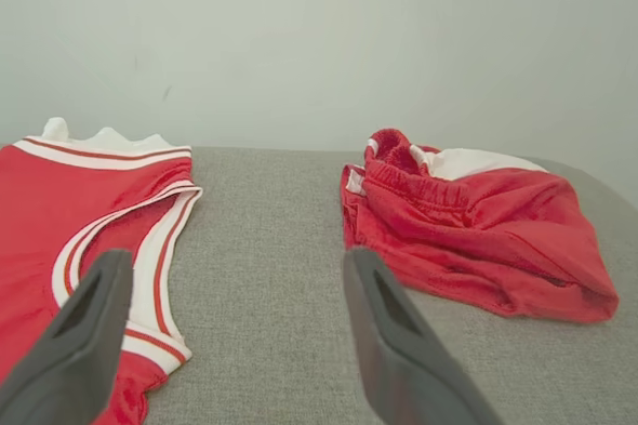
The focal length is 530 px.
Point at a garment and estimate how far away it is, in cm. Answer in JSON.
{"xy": [468, 217], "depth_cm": 32.2}
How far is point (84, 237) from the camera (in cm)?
32.6
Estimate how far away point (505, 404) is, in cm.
24.6
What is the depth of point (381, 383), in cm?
8.3
